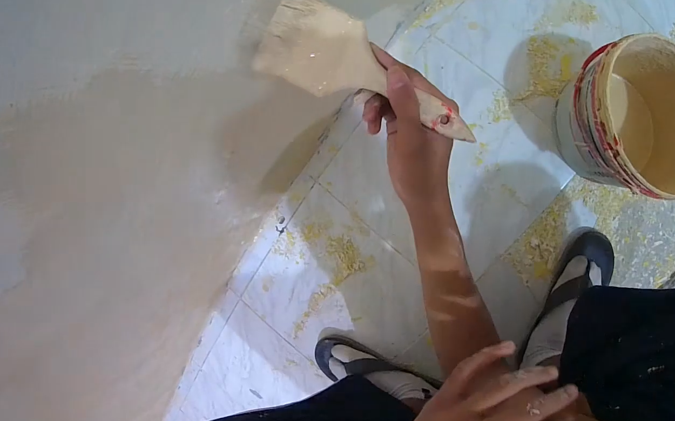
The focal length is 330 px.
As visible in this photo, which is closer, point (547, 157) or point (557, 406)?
point (557, 406)

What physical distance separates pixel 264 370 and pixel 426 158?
61.2 cm

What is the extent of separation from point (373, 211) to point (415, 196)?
0.749 feet

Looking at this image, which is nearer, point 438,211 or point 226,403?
point 438,211

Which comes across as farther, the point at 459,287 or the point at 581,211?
the point at 581,211

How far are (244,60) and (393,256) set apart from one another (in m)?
0.378

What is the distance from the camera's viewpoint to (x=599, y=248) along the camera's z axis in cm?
39.3

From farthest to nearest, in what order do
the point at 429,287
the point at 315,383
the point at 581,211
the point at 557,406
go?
the point at 315,383 > the point at 581,211 > the point at 429,287 > the point at 557,406

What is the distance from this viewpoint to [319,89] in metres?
0.264

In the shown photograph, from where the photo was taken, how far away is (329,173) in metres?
0.538

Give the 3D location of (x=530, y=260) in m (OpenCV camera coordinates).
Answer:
(0.290, 0.072, 0.438)

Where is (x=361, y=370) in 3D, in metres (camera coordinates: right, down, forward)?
(0.036, 0.270, 0.515)

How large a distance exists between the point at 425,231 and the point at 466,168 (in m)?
0.196

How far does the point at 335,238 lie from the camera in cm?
54.8

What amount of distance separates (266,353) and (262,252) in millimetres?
231

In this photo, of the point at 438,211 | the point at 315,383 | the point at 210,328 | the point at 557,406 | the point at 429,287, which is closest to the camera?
the point at 557,406

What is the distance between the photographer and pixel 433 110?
0.818 feet

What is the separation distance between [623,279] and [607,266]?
5.9 centimetres

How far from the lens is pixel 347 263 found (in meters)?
0.546

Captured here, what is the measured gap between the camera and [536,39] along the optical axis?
15.15 inches

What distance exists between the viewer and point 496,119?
42.5 cm

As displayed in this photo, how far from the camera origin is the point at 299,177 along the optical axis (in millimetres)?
552

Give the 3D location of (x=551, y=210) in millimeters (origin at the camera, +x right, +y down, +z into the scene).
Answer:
(313, -5, 417)
